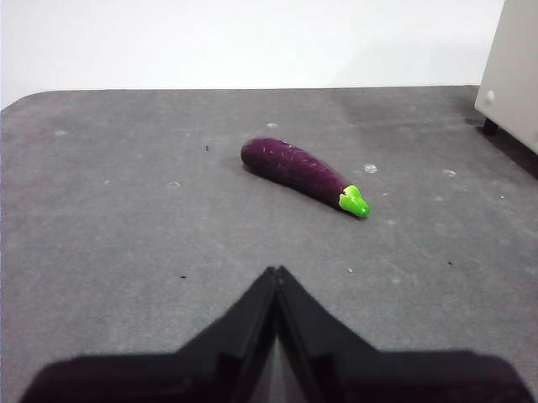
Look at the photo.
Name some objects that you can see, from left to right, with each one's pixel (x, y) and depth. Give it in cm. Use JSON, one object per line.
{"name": "purple eggplant", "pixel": [277, 160], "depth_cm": 41.5}
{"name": "white box", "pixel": [508, 94], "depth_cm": 48.7}

